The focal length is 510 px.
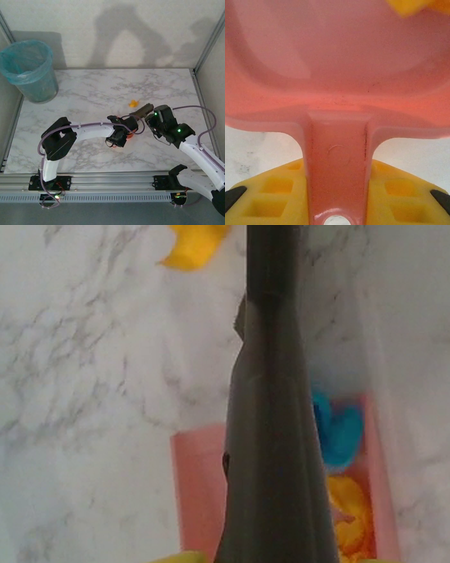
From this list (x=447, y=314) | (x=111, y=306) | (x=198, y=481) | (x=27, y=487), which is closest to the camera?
(x=447, y=314)

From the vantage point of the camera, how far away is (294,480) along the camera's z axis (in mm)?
96

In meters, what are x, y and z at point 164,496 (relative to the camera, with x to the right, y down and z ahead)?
(-0.041, 0.071, 0.356)

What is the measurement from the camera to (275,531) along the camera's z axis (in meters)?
0.086

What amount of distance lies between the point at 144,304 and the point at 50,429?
168 mm

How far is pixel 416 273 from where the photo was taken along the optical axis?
0.708ft

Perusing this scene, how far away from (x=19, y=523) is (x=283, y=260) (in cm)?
45.1

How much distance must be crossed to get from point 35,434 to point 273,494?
422mm

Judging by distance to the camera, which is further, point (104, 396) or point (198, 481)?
point (104, 396)

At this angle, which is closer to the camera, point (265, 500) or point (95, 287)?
point (265, 500)

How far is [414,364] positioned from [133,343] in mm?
207

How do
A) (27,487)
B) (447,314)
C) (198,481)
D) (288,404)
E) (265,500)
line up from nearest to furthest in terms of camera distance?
(265,500) → (288,404) → (447,314) → (198,481) → (27,487)

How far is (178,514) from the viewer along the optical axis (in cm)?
33.4

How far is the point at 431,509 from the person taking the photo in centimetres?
22.2

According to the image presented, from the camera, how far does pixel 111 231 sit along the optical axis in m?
0.368

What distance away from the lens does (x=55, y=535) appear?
0.468 metres

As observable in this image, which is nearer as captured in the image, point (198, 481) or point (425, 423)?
point (425, 423)

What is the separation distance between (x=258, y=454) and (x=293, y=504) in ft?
0.048

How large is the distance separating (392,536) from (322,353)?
96 mm

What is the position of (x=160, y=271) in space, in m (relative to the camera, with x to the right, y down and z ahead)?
(-0.042, -0.080, 0.335)

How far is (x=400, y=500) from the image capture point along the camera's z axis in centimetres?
23.2

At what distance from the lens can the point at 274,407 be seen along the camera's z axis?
0.370ft

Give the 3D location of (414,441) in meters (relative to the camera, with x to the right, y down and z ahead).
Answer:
(0.087, 0.022, 0.224)
